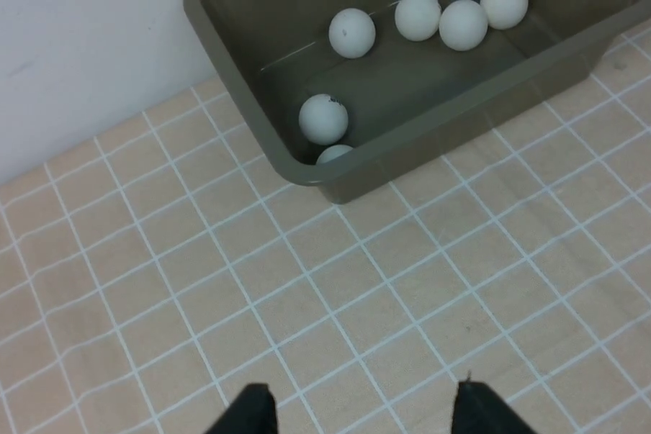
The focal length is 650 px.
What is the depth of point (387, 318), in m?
0.470
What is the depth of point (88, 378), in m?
0.478
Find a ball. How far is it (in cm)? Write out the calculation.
Position in the image: (462, 24)
Endpoints: (439, 25), (487, 25)
Span in the image = 487 − 439 = 48 px
Real span ≈ 4.0 cm
Depth = focal length × real span / span in the image = 650 × 4.0 / 48 = 54.2 cm
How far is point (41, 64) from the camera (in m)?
0.510
